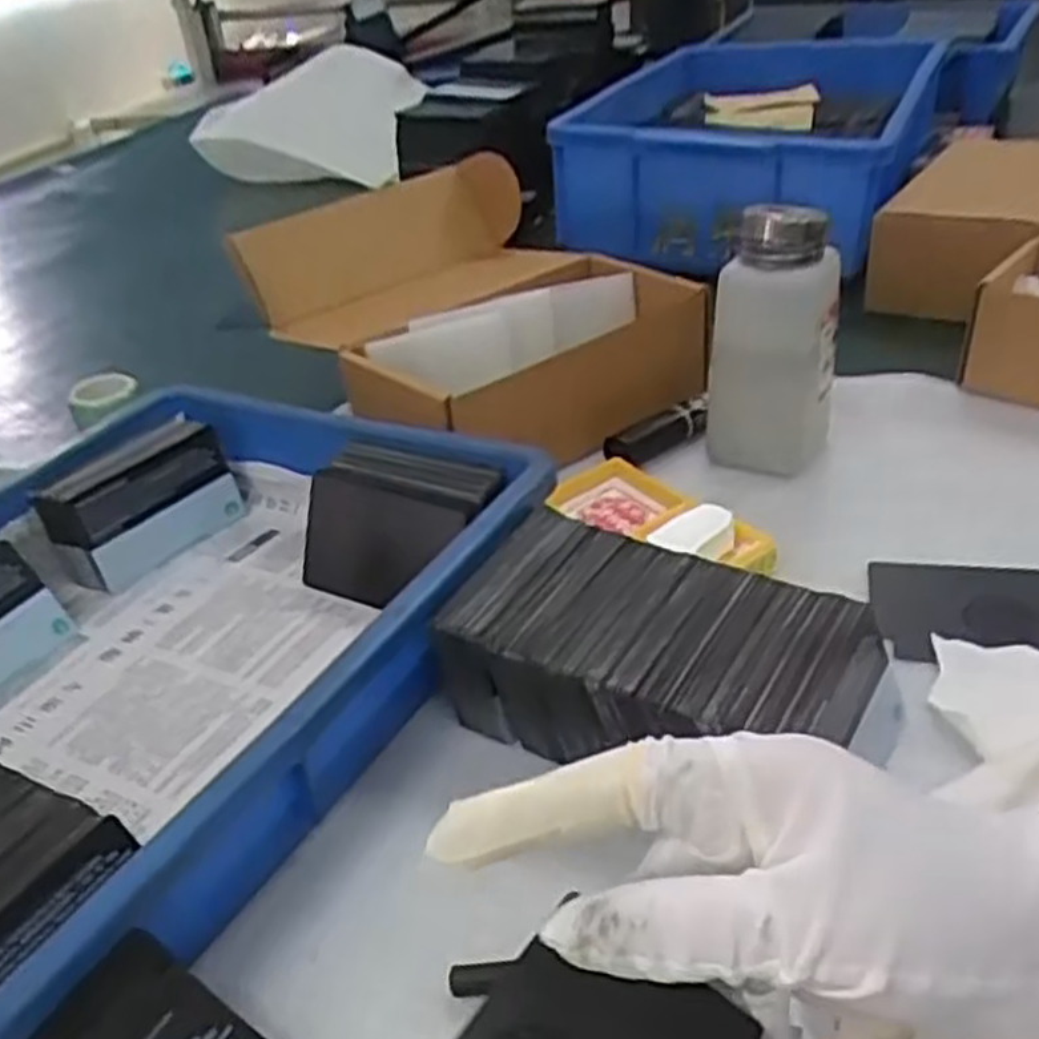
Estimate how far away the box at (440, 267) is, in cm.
59.5
